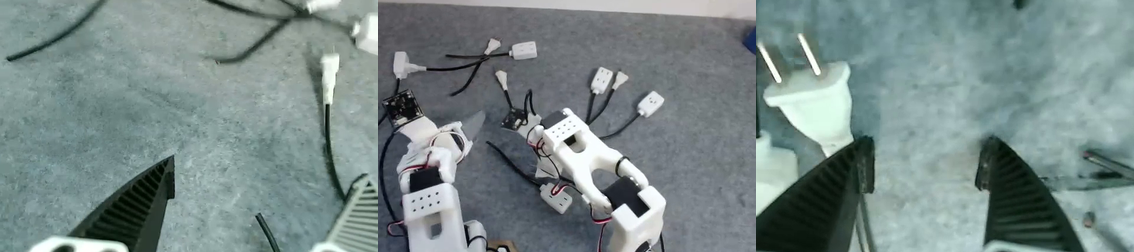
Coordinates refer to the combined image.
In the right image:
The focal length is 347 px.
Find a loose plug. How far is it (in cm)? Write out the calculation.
Location: (812, 94)
Edges: (765, 100), (848, 90)
Span in the image = sqrt((848 - 765)^2 + (100 - 90)^2) = 84 px
Actual span: about 2.5 cm
Distance = focal length * actual span / span in the image = 347 * 2.5 / 84 = 10.3 cm
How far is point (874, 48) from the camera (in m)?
0.100
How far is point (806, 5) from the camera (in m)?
0.095
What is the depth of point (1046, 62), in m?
0.100
